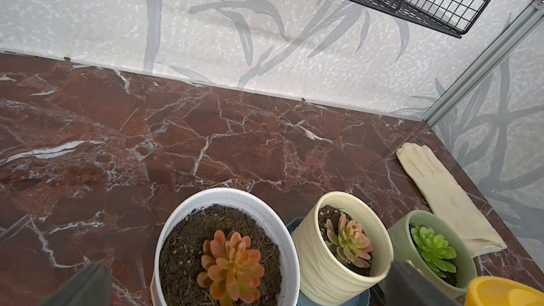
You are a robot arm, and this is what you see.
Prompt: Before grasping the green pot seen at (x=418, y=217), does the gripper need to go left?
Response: No

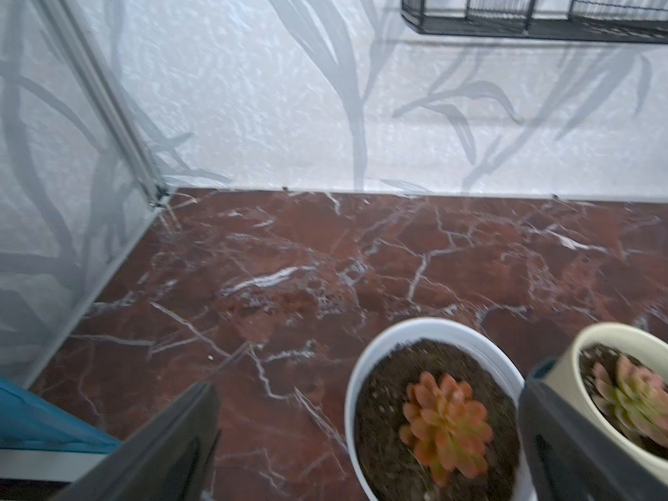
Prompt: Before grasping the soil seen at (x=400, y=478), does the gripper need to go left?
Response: No

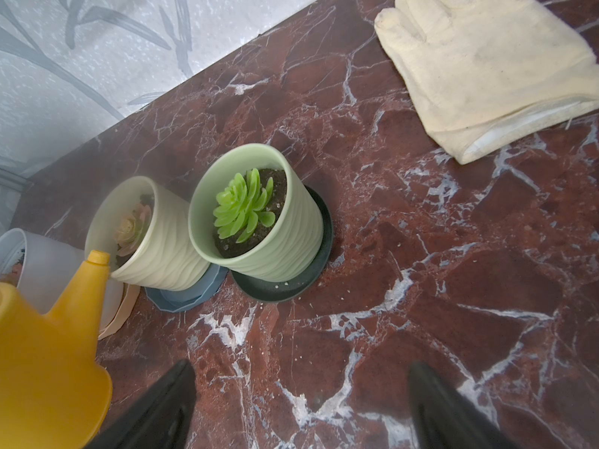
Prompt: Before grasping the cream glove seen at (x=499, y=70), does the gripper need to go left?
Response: No

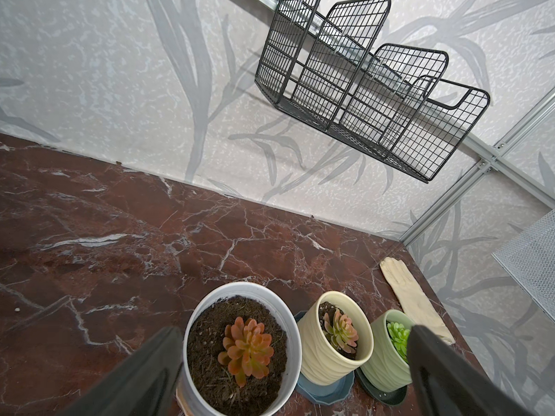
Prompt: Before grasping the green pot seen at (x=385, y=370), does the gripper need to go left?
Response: No

